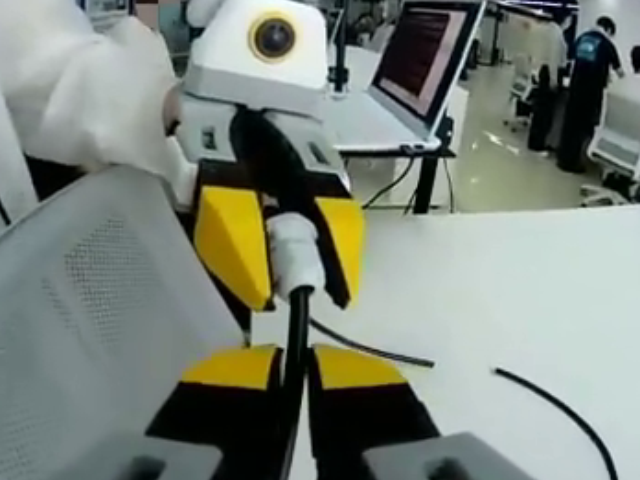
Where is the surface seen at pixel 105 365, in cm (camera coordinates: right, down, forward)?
(-13.9, 8.9, 22.1)

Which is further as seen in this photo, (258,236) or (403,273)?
(403,273)

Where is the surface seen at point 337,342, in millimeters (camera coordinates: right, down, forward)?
(20, 117, 427)

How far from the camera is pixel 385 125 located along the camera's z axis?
643 millimetres

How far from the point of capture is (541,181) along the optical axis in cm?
279.8

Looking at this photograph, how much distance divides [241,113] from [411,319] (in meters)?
0.351

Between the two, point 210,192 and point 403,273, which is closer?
point 210,192

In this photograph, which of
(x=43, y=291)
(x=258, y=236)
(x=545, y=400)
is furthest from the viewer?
(x=545, y=400)

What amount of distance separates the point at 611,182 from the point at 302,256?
329.3 centimetres

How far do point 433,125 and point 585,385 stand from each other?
436 millimetres

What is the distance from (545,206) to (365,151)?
2387 mm

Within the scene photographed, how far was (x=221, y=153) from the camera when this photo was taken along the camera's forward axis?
16.2 centimetres

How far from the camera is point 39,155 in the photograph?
26.6 centimetres

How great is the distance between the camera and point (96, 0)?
1.928 metres

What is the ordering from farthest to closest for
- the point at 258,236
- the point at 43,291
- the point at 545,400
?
the point at 545,400, the point at 43,291, the point at 258,236

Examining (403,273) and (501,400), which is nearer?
(501,400)

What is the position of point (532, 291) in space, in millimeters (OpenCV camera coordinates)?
(314, 88, 514)

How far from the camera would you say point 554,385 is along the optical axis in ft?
1.211

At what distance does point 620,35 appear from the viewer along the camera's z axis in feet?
12.212

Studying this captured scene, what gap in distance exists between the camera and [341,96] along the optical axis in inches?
31.81

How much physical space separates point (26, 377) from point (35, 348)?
19mm

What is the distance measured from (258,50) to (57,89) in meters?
0.186

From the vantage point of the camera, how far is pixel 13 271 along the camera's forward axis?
0.164 meters
